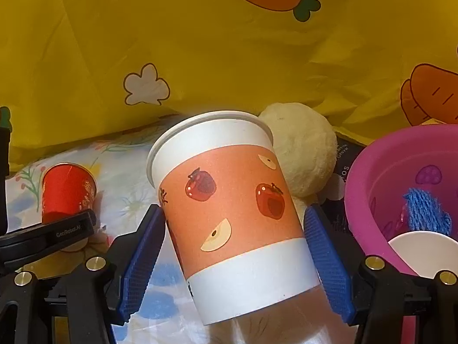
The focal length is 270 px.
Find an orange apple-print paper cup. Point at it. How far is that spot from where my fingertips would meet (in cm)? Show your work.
Where the fingertips would meet: at (235, 219), depth: about 12.9 cm
Orange apple-print paper cup: at (215, 173), depth: about 10.4 cm
Ahead = object depth - fingertip depth = 10.4 - 12.9 = -2.5 cm
Right of the fingertips: about -0.8 cm
Down from the fingertips: about -2.6 cm
Straight-line distance = sqrt(ahead^2 + right^2 + down^2) = sqrt((-2.5)^2 + (-0.8)^2 + (-2.6)^2) = 3.7 cm
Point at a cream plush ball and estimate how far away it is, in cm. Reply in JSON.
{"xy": [304, 138], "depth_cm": 34.5}
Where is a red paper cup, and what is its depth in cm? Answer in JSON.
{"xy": [69, 187], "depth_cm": 24.6}
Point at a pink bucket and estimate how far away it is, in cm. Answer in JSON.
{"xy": [449, 161], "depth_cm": 22.1}
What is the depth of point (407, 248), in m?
0.153
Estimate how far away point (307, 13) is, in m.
0.414
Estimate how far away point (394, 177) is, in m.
0.224
